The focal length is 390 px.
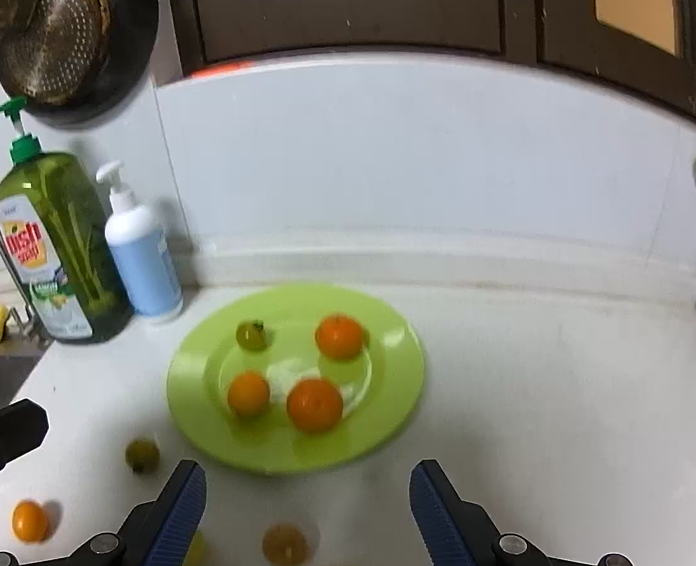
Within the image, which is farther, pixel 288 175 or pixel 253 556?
pixel 288 175

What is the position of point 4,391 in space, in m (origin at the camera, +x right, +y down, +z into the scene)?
(-0.427, 0.112, 0.335)

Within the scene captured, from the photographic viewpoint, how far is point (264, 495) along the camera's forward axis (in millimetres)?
236

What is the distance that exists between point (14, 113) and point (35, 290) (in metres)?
0.20

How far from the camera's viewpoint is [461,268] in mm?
435

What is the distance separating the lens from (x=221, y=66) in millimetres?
380

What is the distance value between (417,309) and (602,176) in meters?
0.27

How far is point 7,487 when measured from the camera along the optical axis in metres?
0.21

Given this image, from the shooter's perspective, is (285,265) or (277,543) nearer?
(277,543)

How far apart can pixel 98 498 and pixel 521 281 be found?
48.1 centimetres

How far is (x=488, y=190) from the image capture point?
1.309 feet

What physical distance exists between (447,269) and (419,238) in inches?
1.85

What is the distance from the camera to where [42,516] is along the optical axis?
0.19 metres

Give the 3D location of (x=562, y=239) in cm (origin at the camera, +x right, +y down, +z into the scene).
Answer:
(25.6, -6.2, 42.0)

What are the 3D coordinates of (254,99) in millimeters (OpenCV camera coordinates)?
(-87, -188, 357)

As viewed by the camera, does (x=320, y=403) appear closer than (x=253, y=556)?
No

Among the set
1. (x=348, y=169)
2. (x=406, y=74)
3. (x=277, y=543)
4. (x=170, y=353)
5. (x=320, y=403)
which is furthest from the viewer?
(x=348, y=169)

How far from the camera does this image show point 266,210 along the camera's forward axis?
426mm

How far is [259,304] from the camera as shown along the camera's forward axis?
39.6 cm

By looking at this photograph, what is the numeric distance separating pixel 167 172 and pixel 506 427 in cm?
42.4

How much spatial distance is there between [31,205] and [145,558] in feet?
1.20

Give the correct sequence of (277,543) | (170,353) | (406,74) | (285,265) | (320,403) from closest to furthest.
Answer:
(277,543) → (320,403) → (406,74) → (170,353) → (285,265)

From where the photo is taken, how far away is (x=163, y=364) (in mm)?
349
